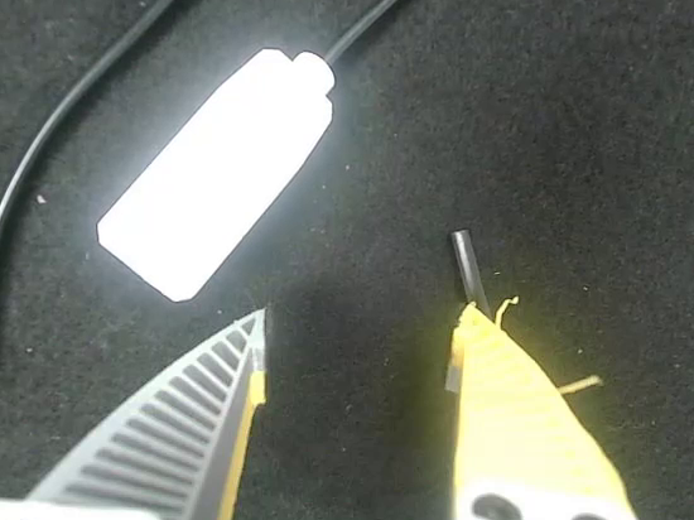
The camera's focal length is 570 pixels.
Q: Find the distance between the surface at (693, 481) and the surface at (302, 444).
1: 0.494 meters
2: 0.246 meters
3: 0.123 meters
A: 3
Q: How far back from the lens is the surface at (302, 444)?
1: 0.149 meters
2: 0.289 meters
A: 1
Q: Which one's nearer, the surface at (170, 35) or the surface at (693, 481)?
1: the surface at (170, 35)
2: the surface at (693, 481)
A: 1
